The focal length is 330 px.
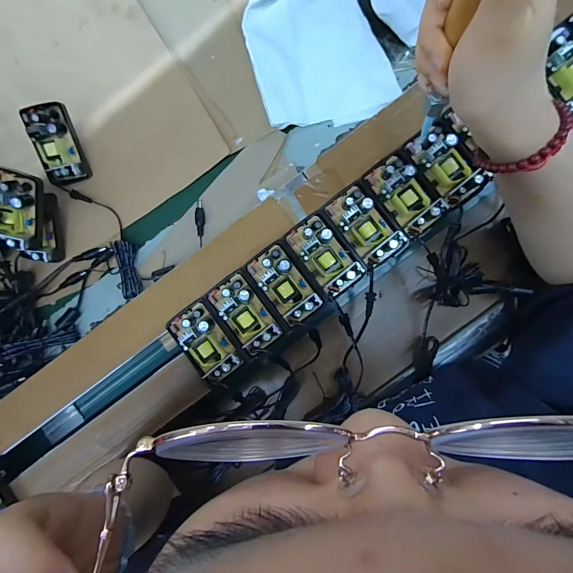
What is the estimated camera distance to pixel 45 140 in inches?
14.35

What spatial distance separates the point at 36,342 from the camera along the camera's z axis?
0.366 metres

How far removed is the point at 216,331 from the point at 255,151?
0.210 metres

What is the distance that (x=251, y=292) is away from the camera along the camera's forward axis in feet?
1.096

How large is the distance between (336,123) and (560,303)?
0.955 feet

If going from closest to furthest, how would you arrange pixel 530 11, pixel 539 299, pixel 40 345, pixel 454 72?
pixel 530 11 → pixel 454 72 → pixel 539 299 → pixel 40 345

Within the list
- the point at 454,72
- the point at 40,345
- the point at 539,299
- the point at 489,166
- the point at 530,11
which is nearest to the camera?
the point at 530,11

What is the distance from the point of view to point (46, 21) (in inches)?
15.37

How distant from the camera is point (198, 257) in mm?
338

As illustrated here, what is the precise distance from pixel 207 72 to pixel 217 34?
46mm

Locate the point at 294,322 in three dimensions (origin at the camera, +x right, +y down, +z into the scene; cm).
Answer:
(0.8, 3.5, 32.6)

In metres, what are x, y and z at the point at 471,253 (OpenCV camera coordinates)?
(0.219, -0.039, 0.391)

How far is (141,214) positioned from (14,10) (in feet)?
0.911

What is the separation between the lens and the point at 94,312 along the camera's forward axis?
0.399m

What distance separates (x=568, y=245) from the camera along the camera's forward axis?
0.266 metres

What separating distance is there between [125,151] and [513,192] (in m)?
0.401

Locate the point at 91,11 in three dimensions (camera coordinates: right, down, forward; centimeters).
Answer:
(-22.9, -32.3, 38.9)

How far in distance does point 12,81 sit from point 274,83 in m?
0.312

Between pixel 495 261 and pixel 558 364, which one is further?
pixel 495 261

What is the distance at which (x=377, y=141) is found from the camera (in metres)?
0.342

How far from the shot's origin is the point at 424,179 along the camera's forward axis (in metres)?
0.323

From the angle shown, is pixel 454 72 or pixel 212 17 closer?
pixel 454 72
